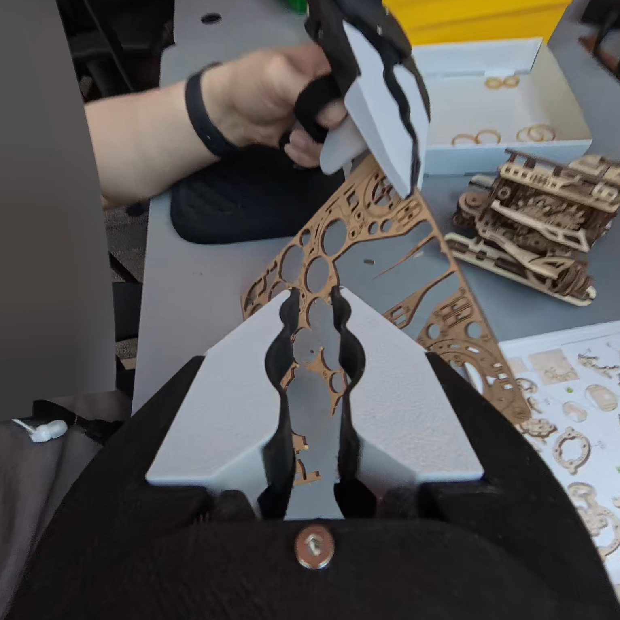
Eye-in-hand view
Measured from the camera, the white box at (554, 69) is 37.2 cm away.
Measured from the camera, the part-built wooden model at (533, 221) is 24.7 cm away.
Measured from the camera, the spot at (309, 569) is 4.8 cm away.
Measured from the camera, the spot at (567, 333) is 26.0 cm away.
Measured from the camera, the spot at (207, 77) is 27.1 cm away.
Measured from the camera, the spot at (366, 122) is 17.4 cm away.
